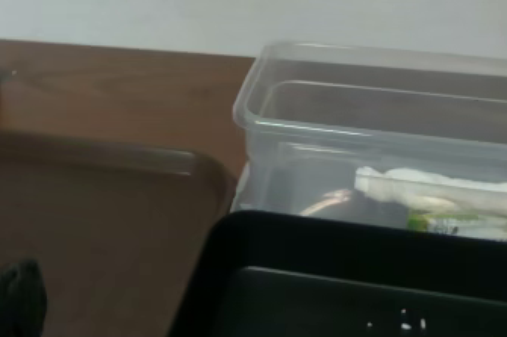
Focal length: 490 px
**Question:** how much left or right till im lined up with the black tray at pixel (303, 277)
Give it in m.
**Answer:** 0.014 m right.

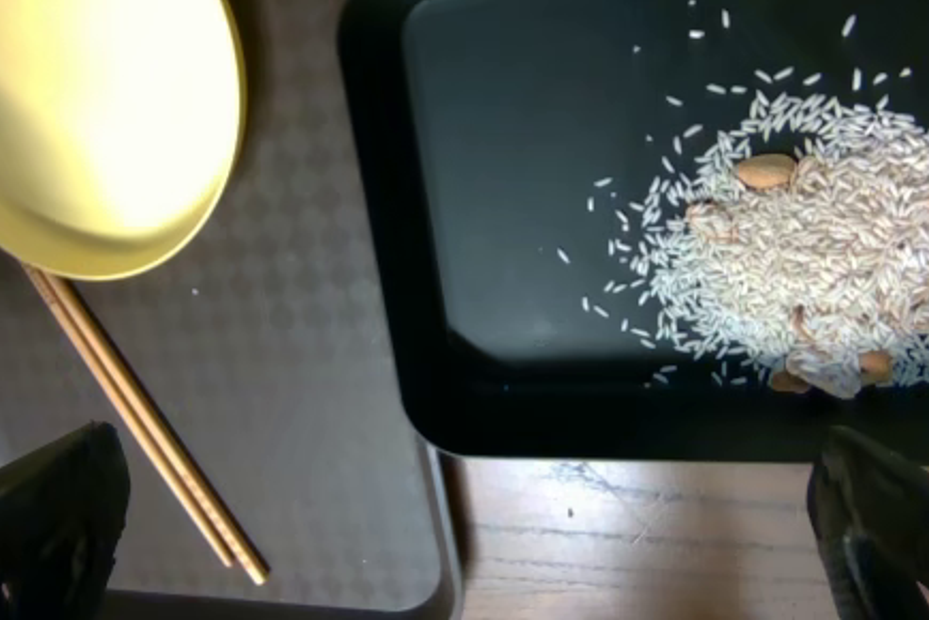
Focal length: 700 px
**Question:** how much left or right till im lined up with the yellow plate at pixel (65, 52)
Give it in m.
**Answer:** 0.183 m left.

